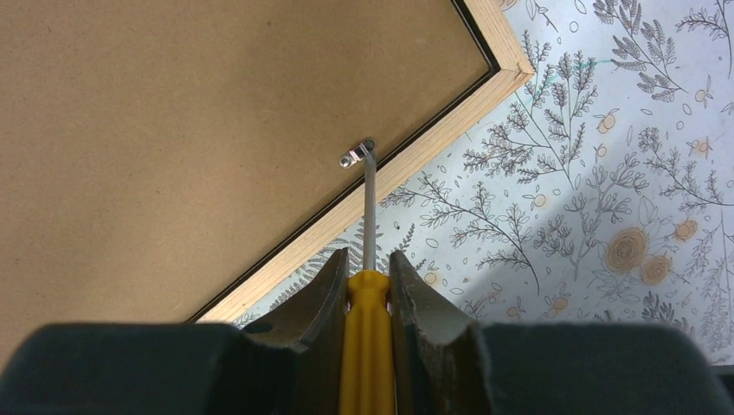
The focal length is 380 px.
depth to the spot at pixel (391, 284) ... 0.109m
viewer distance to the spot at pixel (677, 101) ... 0.257m
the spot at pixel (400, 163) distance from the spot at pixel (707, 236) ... 0.282m
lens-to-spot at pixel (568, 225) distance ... 0.272m
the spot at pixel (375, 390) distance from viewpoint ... 0.093m
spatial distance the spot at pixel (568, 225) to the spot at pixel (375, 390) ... 0.231m
